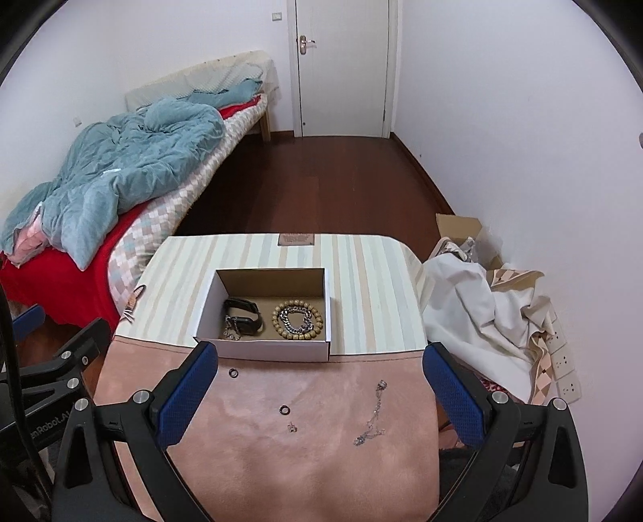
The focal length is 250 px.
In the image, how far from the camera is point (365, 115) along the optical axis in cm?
200.2

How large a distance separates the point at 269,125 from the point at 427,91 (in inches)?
58.11

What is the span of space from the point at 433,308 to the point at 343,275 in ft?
1.654

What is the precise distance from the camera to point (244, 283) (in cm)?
39.0

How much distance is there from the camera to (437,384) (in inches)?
3.46

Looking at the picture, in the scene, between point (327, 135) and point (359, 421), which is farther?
point (327, 135)

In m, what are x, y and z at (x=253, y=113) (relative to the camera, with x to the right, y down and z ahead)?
(-0.450, -1.084, 1.401)

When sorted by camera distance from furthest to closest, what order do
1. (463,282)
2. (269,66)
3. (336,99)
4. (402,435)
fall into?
(336,99) → (269,66) → (463,282) → (402,435)

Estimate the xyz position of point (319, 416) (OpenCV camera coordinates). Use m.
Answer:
(-0.001, 0.192, 0.290)

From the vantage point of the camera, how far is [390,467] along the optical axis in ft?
0.777

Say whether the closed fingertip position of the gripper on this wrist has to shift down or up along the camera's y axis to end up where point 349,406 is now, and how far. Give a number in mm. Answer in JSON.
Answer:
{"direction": "down", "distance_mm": 145}

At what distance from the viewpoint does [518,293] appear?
0.559 metres

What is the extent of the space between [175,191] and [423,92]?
1.670 meters

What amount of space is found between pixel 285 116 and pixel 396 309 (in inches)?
89.95

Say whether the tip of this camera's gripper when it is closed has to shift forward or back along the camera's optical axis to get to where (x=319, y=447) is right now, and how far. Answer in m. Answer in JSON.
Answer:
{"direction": "forward", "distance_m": 0.132}

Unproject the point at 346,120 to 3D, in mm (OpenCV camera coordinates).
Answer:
(259, -1461, 2059)

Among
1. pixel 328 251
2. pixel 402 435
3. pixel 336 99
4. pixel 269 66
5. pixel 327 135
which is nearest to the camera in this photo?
pixel 402 435

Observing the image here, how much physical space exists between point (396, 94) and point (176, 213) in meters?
2.181

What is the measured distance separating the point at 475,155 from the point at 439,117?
0.480 m

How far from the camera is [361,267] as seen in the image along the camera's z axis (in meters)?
0.461

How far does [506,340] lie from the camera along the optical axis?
0.569 m

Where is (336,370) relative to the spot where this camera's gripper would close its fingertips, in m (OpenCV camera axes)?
(0.022, 0.103, 0.205)

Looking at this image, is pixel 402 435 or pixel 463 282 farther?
pixel 463 282

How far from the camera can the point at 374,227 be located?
4.078 feet

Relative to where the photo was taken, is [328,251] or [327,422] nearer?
[327,422]

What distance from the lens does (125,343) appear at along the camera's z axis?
346 mm

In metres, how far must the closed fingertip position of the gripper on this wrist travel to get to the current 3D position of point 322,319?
0.261
